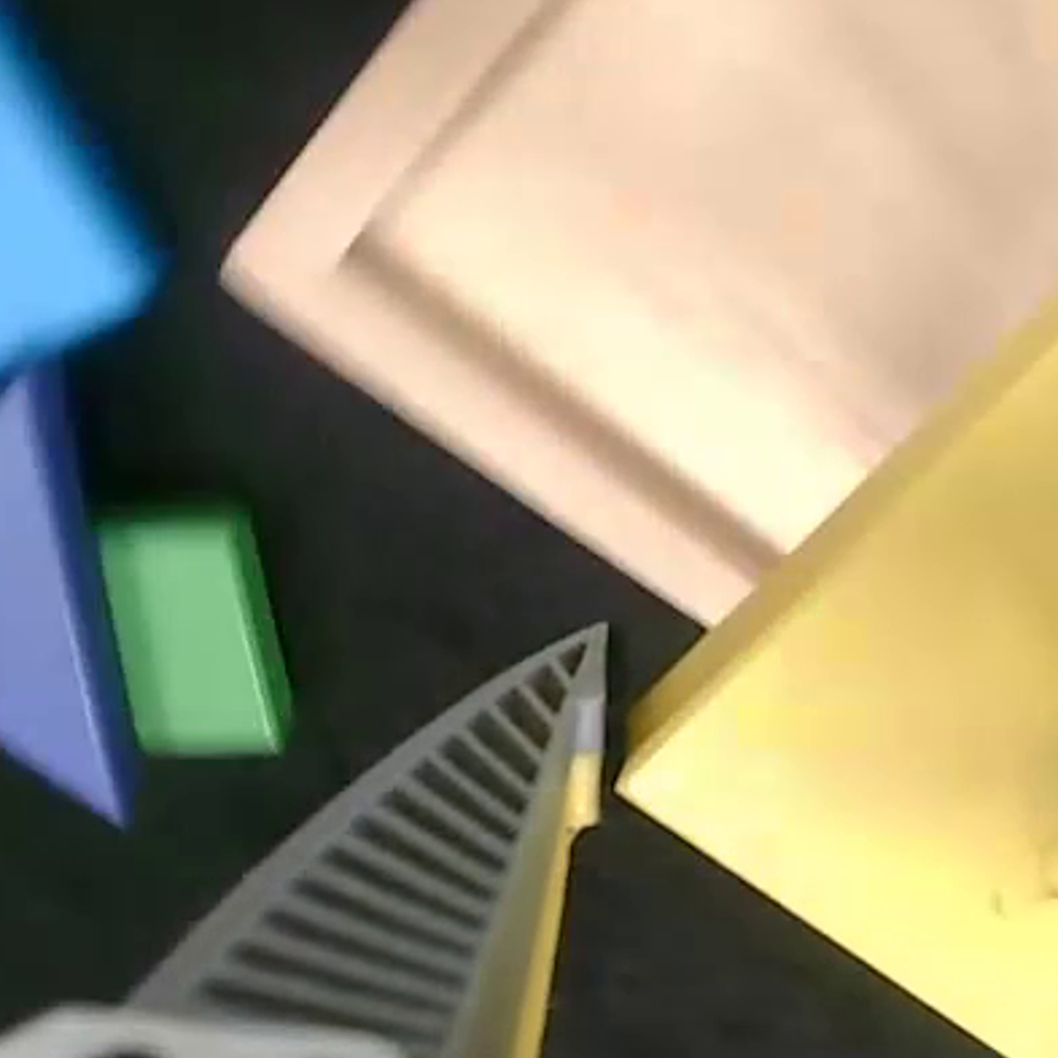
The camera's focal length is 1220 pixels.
Q: What gripper opening do I need for the green square? Use a full sentence.
A: A gripper closing on the green square needs an opening of about 0.020m.
Q: Which is closest to the camera between the square wooden tray and the green square? Use a full sentence.
A: In the depth comparison of the square wooden tray and the green square, the closer one is the square wooden tray.
